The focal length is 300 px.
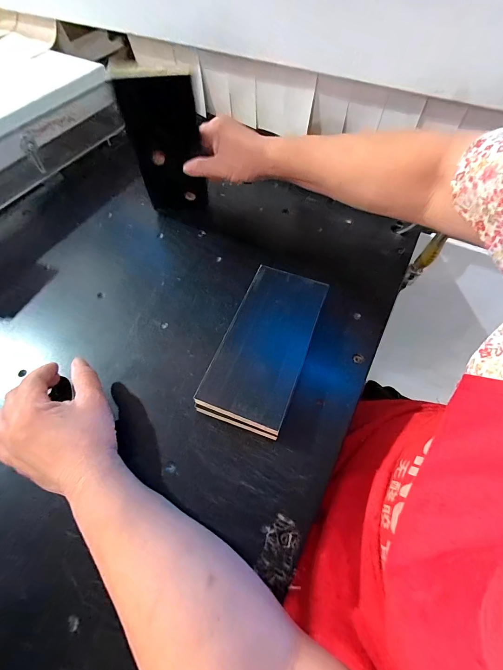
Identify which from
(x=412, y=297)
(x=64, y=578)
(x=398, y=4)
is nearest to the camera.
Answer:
(x=64, y=578)

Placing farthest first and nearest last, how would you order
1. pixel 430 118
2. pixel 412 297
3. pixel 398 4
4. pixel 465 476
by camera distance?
pixel 412 297, pixel 430 118, pixel 398 4, pixel 465 476

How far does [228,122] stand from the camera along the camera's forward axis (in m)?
0.371

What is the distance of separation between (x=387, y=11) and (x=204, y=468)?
497mm

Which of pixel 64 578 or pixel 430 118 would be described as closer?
pixel 64 578

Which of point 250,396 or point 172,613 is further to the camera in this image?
point 250,396

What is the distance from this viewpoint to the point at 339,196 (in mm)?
367

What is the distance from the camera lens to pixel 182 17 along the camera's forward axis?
1.319 feet

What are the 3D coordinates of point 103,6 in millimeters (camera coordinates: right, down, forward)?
(-223, -495, 451)

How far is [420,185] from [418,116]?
183mm

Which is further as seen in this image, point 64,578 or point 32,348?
point 32,348

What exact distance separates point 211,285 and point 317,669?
0.367m

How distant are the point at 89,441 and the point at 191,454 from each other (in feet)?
0.310

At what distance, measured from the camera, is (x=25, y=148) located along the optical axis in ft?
1.537

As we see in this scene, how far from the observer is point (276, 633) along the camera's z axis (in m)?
0.191

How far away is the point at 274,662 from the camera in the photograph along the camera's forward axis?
0.177 m

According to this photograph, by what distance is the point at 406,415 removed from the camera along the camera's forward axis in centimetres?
39.8

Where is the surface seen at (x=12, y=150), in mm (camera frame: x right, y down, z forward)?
(-365, -282, 458)

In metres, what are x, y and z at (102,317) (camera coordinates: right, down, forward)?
(-0.192, -0.023, 0.387)

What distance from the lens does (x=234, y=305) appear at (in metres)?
0.389

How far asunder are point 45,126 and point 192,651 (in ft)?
2.184

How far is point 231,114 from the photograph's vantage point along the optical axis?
21.38 inches

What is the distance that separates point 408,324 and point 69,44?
2.867 feet
